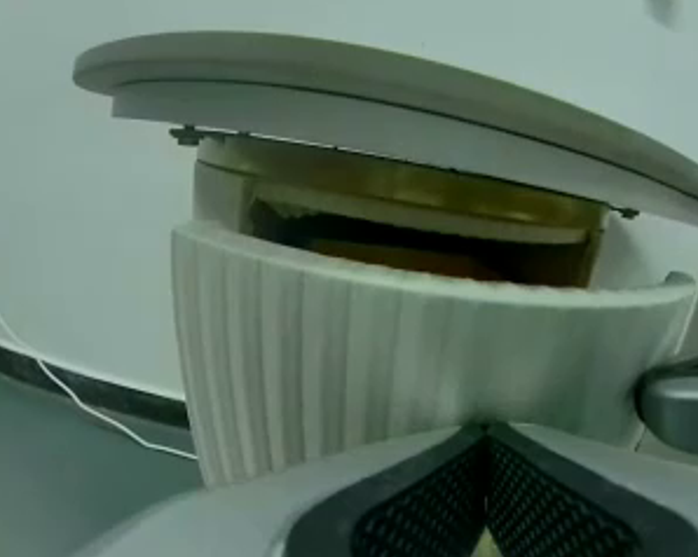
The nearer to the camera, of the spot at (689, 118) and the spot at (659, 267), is the spot at (689, 118).
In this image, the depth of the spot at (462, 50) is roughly 60 cm.
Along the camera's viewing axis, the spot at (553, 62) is 58 cm out.
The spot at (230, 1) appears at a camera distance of 65 cm.
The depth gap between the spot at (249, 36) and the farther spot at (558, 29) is 45 cm.
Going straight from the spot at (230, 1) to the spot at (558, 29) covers 69 cm.
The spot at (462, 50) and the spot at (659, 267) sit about 77 cm from each other.
